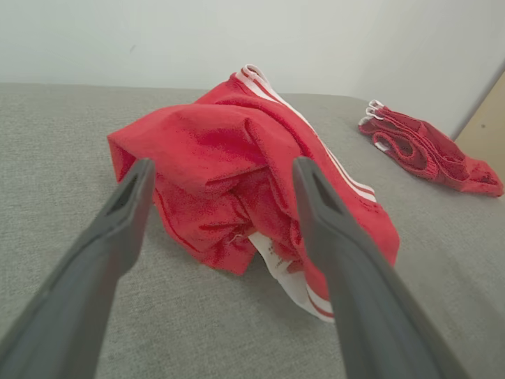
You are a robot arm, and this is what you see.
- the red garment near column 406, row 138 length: 18.8 centimetres
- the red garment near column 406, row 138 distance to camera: 43.3 centimetres
